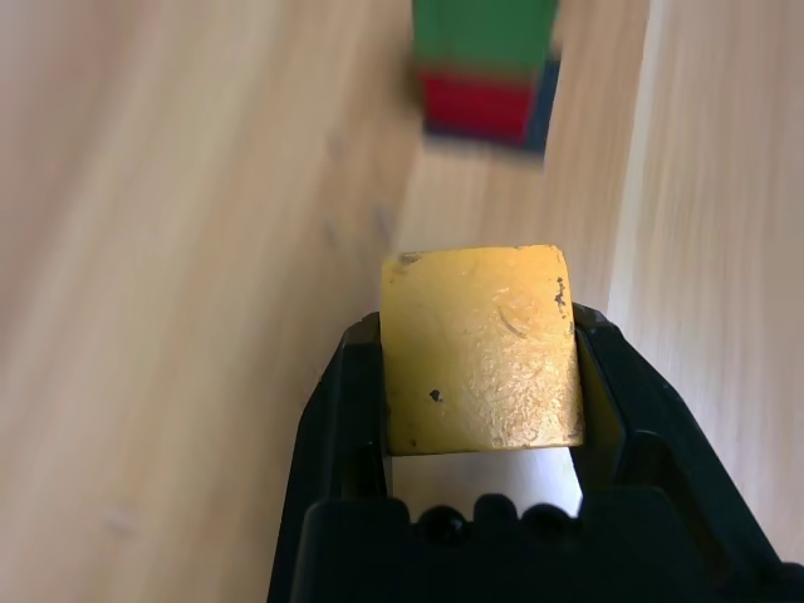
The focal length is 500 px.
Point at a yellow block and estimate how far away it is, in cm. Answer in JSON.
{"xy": [479, 347], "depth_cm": 10.5}
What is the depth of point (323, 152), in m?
0.205
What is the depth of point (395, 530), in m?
0.060
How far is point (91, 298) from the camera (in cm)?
19.6
